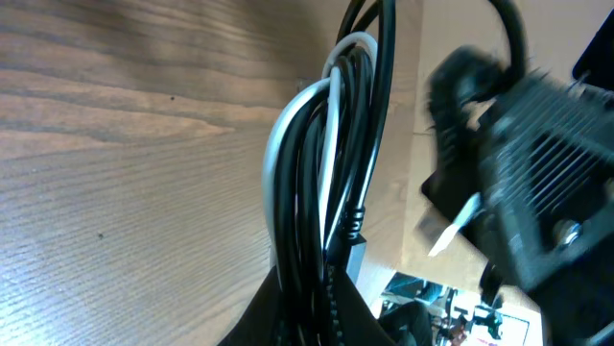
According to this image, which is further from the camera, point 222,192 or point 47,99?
point 222,192

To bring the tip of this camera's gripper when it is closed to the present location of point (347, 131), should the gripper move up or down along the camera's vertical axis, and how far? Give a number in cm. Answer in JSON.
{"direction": "up", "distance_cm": 4.5}

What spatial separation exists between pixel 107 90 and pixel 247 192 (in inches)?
6.02

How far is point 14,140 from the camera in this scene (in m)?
0.156

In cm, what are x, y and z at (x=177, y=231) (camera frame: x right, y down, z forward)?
(-10.5, 4.6, 24.6)

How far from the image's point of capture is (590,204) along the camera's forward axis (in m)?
0.104

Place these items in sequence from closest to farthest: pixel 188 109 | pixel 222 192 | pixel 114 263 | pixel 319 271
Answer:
pixel 319 271
pixel 114 263
pixel 188 109
pixel 222 192

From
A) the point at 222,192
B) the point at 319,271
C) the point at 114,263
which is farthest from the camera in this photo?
the point at 222,192

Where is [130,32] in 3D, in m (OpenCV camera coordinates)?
(-0.113, -0.089, 0.196)

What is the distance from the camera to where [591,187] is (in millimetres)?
103

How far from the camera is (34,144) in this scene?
16.3 cm

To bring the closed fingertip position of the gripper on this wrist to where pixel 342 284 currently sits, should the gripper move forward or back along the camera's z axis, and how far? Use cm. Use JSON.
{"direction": "back", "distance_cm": 2.5}

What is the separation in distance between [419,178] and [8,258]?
821 mm

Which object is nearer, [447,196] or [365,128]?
[365,128]

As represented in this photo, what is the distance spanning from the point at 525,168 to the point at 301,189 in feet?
0.257

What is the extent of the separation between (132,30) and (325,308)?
0.211 m

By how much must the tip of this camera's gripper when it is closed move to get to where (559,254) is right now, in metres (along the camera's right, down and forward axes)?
(0.088, -0.006, 0.011)

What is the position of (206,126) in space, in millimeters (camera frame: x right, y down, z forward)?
(-85, -39, 256)

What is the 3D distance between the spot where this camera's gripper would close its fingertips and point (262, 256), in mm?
262

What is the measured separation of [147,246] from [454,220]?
206 mm

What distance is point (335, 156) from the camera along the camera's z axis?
8.5cm

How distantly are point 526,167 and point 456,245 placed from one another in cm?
82.8

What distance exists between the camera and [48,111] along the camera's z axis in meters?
0.166

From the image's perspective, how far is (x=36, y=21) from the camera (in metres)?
0.157

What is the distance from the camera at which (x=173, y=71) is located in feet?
0.735

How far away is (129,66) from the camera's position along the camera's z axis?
0.198m

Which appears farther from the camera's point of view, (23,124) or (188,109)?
(188,109)
